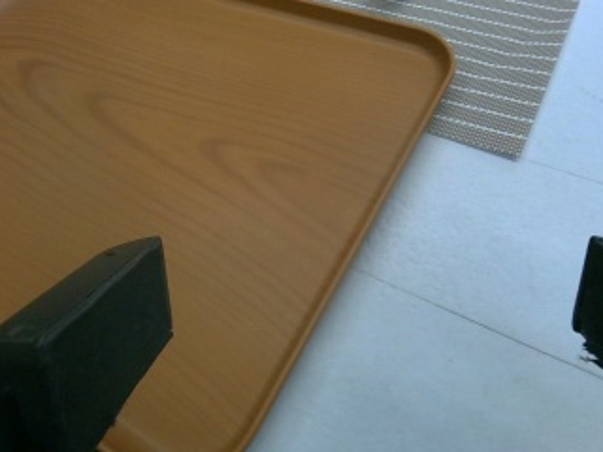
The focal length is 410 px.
(1) Estimate how far from the lens the spot at pixel x=247, y=70 is. Give it in centimetres.
Solution: It's about 26.4 centimetres away.
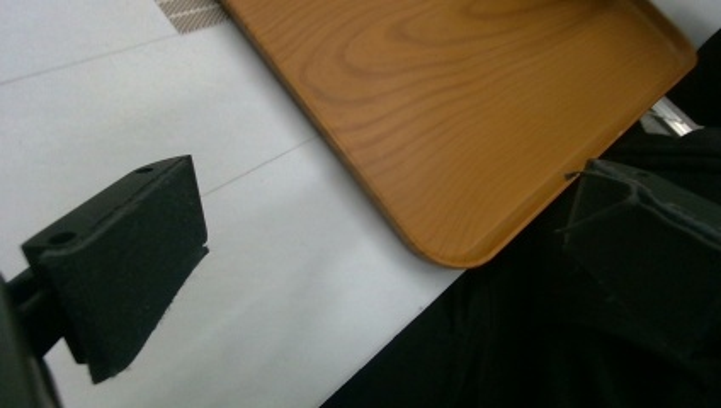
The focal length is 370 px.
(2) Estimate how far from the lens the spot at pixel x=204, y=235 is. Give it in centimetres.
Solution: It's about 9.0 centimetres away.
